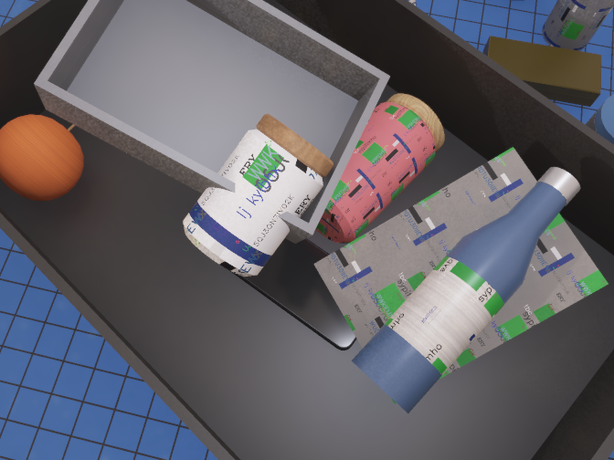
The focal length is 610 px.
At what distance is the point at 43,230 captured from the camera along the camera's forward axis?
59.6cm

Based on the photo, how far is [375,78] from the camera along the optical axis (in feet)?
1.67

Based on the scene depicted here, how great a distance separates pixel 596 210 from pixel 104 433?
49.2 centimetres

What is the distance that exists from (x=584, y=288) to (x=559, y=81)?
0.820 feet

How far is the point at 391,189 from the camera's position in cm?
56.5

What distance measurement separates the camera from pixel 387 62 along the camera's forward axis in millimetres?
647

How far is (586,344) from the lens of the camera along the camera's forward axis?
0.57m

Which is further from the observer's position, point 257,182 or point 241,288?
point 241,288

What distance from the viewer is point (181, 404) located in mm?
426

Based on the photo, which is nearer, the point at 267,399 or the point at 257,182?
the point at 257,182

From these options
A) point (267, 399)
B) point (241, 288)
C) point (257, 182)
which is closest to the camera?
point (257, 182)

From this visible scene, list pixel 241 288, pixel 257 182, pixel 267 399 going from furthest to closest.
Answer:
pixel 241 288 → pixel 267 399 → pixel 257 182

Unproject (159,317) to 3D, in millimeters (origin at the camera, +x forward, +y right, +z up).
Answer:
(567, -138, -82)

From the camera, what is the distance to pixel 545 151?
0.57 m

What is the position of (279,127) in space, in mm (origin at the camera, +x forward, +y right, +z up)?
(462, -21, 78)

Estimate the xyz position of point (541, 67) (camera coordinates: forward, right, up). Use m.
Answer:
(0.664, 0.251, 0.175)

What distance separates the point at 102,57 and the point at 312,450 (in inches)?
14.90

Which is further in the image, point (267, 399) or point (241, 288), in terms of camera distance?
point (241, 288)

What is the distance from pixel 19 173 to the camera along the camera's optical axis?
1.780 ft

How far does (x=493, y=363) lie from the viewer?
1.848ft

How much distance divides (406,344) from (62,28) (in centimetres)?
44.3

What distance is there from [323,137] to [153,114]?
0.15m

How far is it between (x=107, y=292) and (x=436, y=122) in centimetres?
35.1
